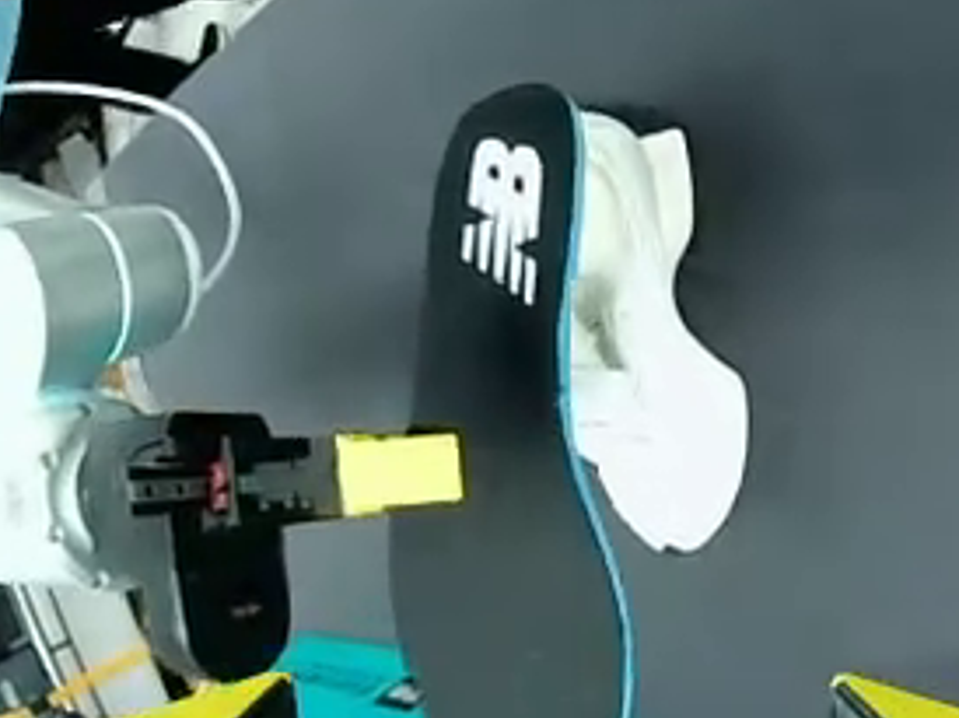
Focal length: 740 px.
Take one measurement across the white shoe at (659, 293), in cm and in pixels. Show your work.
Real span ≈ 26.9 cm
Opposite edges: (659, 134), (659, 548)
Span in pixels = 548 - 134 = 414 px
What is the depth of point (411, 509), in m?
0.26
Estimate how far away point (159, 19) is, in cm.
192.9
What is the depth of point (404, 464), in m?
0.24
